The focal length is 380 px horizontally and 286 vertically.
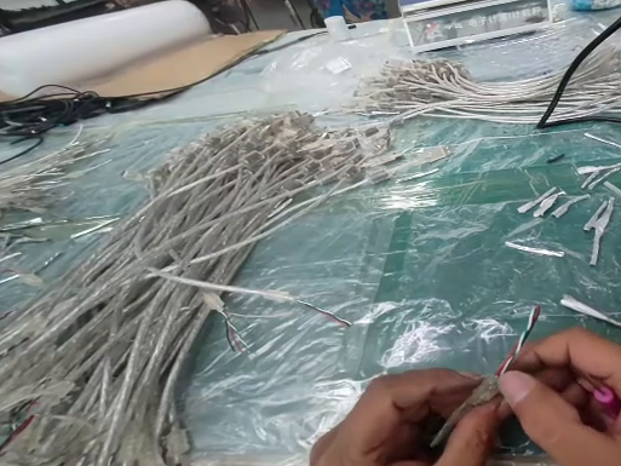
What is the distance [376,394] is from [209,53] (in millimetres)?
1203

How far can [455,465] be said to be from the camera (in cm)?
15.6

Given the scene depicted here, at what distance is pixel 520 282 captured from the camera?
0.813 feet

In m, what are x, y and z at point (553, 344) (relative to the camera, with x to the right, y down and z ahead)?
(0.106, 0.069, 0.152)

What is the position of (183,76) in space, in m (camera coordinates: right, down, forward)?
(-0.264, -0.474, 1.011)

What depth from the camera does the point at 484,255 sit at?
0.28 meters

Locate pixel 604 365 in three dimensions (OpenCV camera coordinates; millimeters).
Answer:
(117, 75, 131)

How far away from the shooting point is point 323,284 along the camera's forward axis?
335mm

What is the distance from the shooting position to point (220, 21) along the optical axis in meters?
1.42

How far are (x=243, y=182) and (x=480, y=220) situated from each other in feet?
0.86

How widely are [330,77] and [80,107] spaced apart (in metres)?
0.51

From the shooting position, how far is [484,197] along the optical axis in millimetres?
335

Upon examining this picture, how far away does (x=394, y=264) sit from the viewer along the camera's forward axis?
0.32 metres

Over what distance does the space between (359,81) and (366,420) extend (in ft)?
2.23

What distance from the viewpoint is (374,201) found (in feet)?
1.31

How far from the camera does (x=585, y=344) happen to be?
0.14 metres
